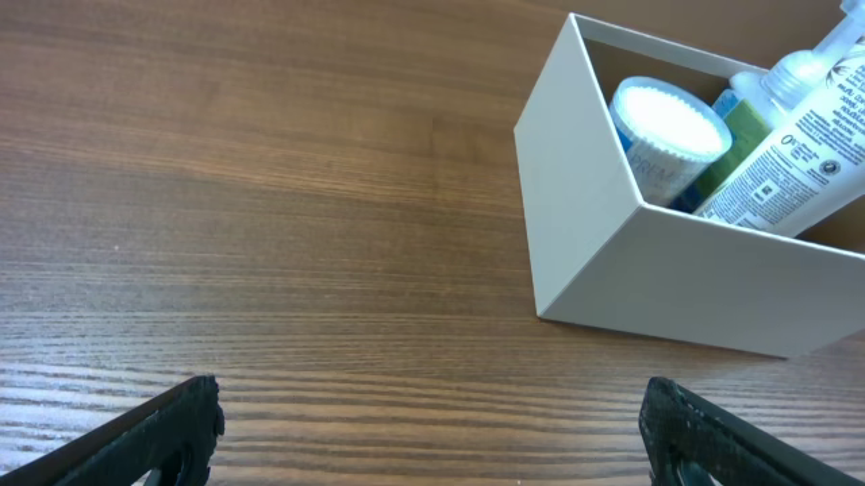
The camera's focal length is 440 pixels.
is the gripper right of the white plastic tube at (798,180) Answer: no
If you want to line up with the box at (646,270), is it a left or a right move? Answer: Confirmed: right.
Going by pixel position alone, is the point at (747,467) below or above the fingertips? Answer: In the image, the point at (747,467) is below the fingertips.
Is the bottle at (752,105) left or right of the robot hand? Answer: Pretty sure it's right.
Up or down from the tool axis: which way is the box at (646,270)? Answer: It's down in the gripper's frame.
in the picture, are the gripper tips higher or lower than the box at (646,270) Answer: In the picture, the gripper tips appear lower than the box at (646,270).
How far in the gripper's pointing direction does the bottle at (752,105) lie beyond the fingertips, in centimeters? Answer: 23.4 cm along the approach axis.
